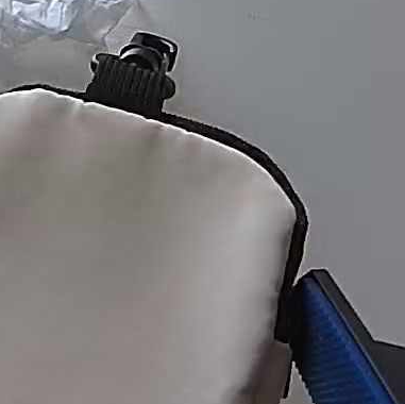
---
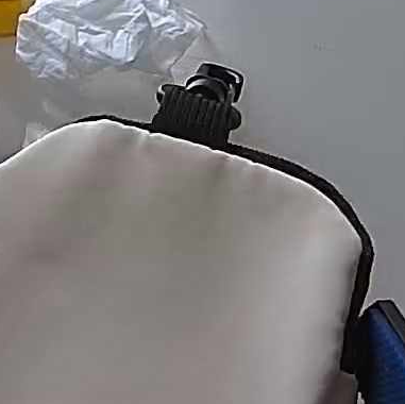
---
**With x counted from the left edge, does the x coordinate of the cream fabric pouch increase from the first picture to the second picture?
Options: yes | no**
yes

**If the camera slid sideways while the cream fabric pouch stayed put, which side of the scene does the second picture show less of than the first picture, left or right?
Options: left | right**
right

